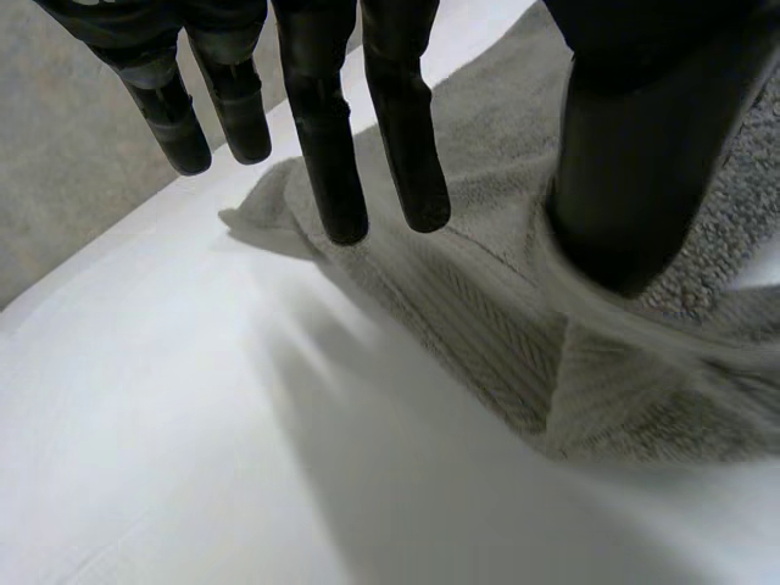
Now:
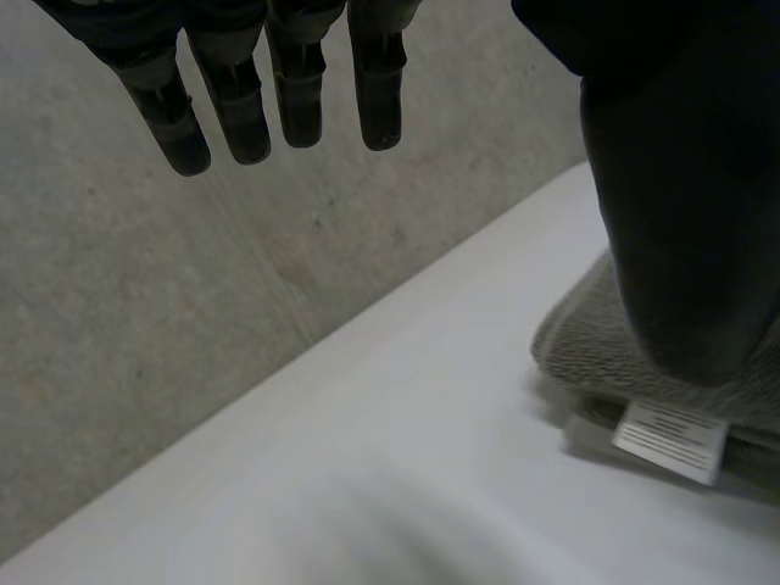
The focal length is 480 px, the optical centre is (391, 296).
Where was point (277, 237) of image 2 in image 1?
out of view
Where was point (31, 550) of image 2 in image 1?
[97, 241]
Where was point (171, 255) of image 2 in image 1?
out of view
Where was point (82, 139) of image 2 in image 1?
out of view
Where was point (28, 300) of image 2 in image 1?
out of view
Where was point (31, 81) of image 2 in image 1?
out of view
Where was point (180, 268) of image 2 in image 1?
out of view
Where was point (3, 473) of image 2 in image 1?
[55, 175]
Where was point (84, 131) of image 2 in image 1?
out of view
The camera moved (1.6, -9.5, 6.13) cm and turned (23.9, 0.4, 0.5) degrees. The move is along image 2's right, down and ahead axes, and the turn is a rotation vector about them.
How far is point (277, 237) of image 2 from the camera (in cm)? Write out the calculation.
Same point in image 1: out of view, so can't triangulate
Estimated depth ≈ 68.2 cm
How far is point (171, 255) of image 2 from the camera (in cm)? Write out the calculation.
Same point in image 1: out of view, so can't triangulate
Estimated depth ≈ 61.4 cm
